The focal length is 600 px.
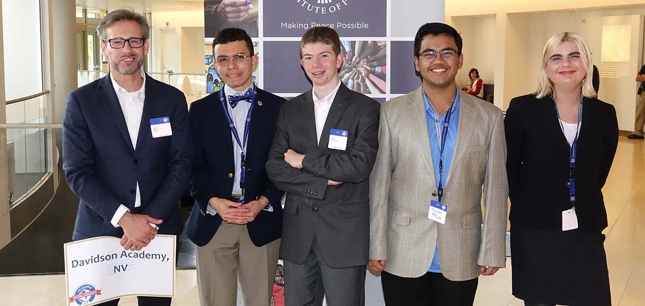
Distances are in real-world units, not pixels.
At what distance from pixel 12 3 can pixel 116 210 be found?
1062 centimetres

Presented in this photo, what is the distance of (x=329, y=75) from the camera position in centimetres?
287

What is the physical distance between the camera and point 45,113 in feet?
39.5

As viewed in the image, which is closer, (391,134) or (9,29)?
(391,134)

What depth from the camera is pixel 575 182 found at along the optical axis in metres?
2.85

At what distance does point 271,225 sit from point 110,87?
104cm

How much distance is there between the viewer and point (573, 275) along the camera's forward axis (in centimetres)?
293

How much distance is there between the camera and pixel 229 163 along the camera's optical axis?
3014 mm

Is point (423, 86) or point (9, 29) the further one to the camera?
point (9, 29)

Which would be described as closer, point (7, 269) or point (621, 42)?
point (7, 269)

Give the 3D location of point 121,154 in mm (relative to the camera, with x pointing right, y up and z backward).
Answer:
(-908, -9, -2725)

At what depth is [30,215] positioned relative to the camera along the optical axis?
26.6ft

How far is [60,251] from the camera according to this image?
24.5ft

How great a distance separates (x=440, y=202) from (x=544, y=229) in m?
0.59

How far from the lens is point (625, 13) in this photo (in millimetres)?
15414

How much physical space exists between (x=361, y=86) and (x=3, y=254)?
556 centimetres

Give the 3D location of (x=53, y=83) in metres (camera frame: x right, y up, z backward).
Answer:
(-6.10, 1.57, -13.73)

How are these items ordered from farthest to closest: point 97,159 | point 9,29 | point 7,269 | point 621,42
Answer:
point 621,42 > point 9,29 > point 7,269 > point 97,159

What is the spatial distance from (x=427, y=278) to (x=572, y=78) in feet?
3.80

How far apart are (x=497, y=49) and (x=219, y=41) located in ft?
49.9

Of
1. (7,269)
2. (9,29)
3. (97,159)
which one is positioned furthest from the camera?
(9,29)

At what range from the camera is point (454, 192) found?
8.87 feet

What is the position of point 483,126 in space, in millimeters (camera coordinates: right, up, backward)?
(730, 120, -2740)
